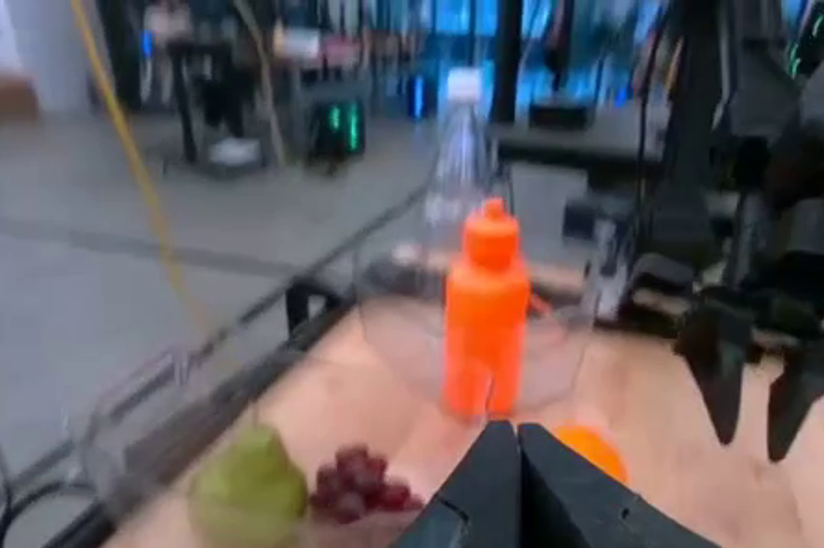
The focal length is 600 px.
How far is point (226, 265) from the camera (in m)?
2.894
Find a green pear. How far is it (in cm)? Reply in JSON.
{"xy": [247, 506], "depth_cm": 38.0}
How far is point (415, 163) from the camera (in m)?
4.757
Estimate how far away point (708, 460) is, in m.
0.521
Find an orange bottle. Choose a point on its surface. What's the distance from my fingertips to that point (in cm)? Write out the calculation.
Where the fingertips would meet: pixel (516, 444), depth ≈ 11.0 cm
Orange bottle: pixel (486, 306), depth ≈ 49.9 cm
Ahead = object depth - fingertip depth = 49.9 - 11.0 = 38.9 cm
Right of the fingertips ≈ 1.1 cm
Down from the fingertips ≈ -4.7 cm
Straight-line distance = √(ahead² + right² + down²) = √(38.9² + 1.1² + (-4.7)²) = 39.2 cm
